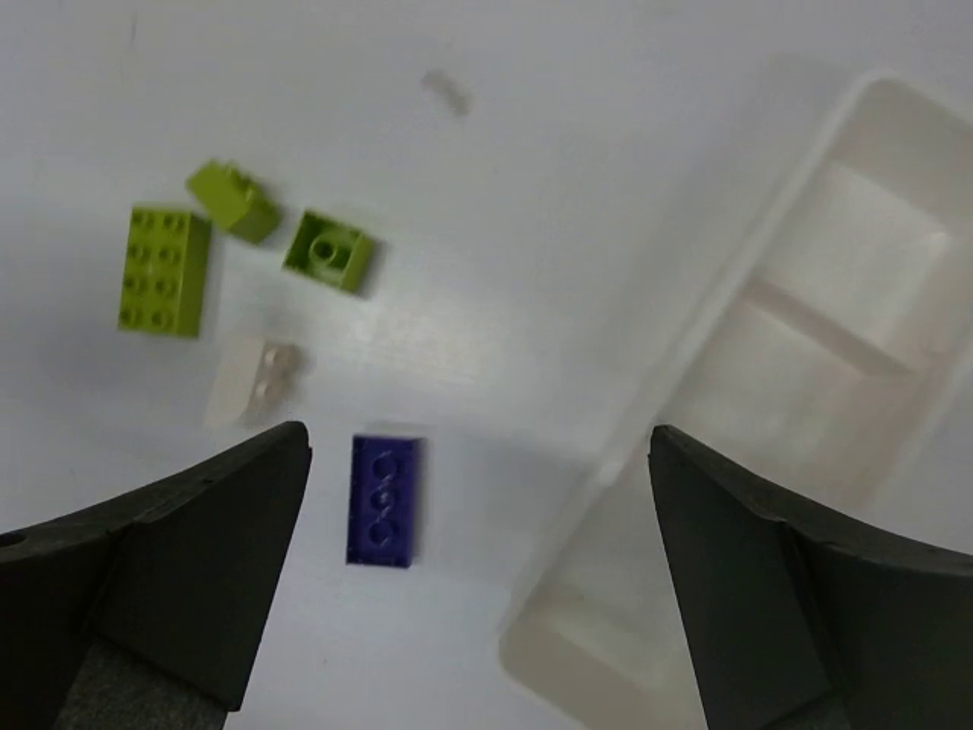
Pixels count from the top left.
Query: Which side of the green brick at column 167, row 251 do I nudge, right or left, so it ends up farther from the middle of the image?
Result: Right.
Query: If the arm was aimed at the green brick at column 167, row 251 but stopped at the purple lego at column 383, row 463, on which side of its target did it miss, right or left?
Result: Right.
